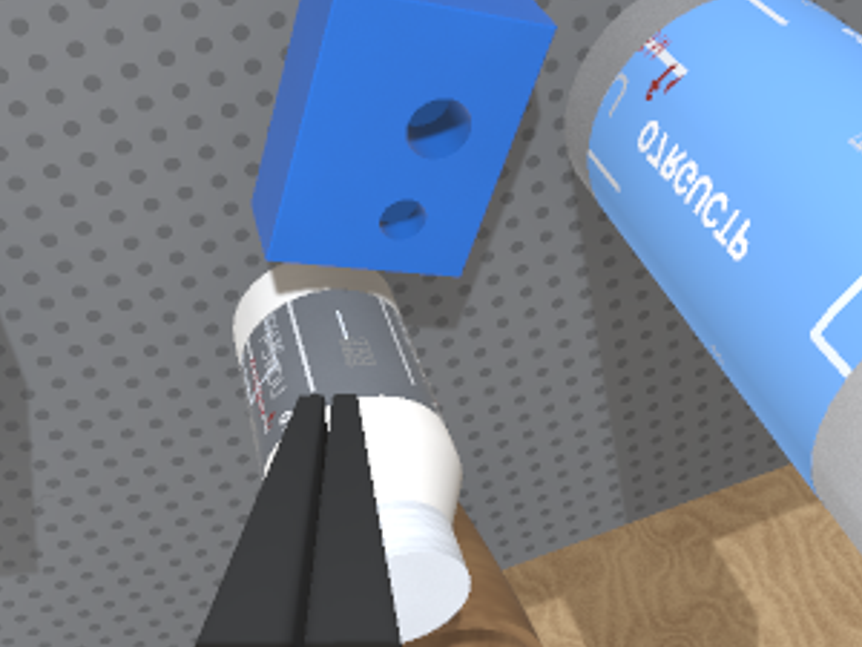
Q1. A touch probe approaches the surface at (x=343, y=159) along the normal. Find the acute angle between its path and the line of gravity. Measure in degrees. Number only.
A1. 0

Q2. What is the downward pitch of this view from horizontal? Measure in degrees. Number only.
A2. 47

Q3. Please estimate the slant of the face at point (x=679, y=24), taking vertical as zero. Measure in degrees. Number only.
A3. 1

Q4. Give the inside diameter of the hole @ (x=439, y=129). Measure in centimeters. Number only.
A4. 1.5

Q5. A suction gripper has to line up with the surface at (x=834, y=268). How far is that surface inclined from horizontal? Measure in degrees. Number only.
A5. 90

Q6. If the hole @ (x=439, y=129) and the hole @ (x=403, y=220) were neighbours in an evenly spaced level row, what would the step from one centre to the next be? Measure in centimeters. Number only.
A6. 2.4

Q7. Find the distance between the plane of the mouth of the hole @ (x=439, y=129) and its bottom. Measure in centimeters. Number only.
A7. 1.5

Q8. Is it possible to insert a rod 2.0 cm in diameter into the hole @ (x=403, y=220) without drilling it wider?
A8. No

